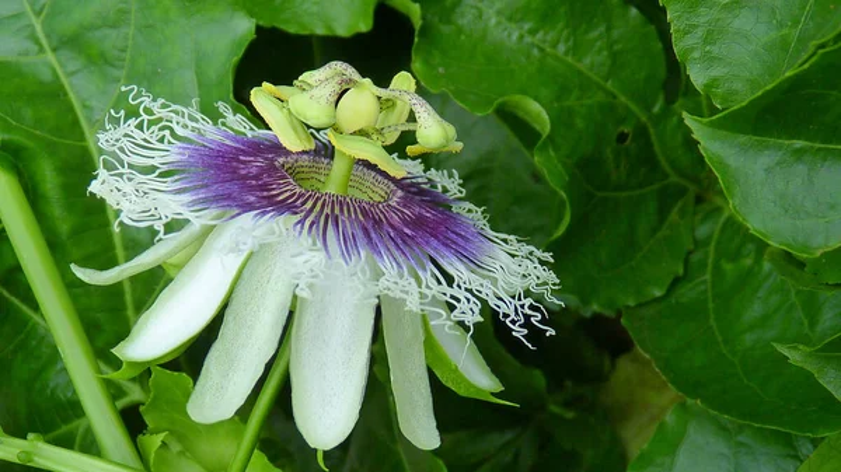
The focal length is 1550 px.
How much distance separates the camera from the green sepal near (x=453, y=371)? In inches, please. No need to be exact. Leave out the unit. 7
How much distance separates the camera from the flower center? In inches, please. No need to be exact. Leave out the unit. 8
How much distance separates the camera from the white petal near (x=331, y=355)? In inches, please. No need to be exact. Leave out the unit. 7
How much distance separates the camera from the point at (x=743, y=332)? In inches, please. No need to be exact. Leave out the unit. 9
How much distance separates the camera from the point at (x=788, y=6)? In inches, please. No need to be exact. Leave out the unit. 8
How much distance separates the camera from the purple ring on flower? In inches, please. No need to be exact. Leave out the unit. 7
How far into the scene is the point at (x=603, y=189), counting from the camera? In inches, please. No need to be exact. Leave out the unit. 9
